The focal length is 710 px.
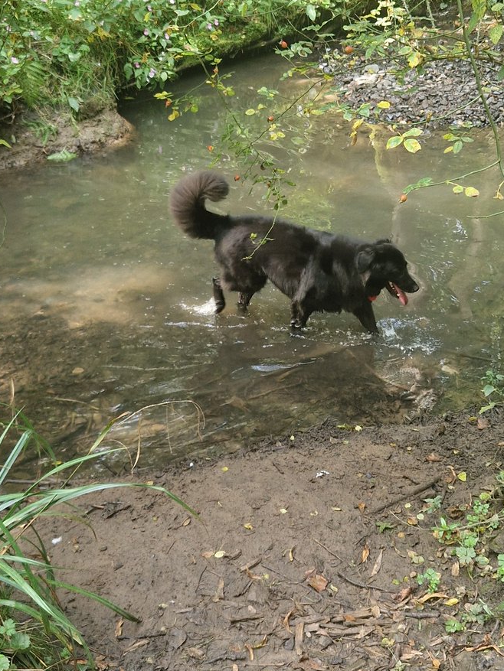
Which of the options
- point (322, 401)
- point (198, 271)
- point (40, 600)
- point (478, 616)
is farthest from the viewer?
point (198, 271)

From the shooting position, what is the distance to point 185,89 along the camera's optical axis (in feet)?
37.5

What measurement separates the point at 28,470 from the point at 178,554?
1.43m

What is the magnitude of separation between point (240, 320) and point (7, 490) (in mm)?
2636

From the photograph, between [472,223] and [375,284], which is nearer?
[375,284]

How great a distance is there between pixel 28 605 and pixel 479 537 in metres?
2.07

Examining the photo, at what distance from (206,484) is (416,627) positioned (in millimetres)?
1535

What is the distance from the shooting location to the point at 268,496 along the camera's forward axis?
4.07m

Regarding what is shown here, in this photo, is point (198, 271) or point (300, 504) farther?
point (198, 271)

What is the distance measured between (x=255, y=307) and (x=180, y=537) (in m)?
3.14

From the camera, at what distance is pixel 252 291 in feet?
20.7

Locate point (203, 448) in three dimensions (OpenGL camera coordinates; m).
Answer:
(-0.32, -0.75, -4.80)

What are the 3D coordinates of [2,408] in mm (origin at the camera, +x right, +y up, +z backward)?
(-1781, -521, -5159)

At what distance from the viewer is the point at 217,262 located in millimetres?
6182

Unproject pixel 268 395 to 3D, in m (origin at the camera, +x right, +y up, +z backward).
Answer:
(0.12, -0.44, -5.35)

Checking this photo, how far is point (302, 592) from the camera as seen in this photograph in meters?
3.43

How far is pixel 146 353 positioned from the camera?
580 cm

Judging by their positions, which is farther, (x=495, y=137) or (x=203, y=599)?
(x=203, y=599)

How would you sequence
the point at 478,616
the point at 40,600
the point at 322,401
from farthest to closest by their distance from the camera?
1. the point at 322,401
2. the point at 478,616
3. the point at 40,600

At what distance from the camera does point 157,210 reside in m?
8.18

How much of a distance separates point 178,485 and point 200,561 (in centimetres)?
71

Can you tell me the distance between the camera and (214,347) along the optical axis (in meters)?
5.93

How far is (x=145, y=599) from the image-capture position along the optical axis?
3444 millimetres
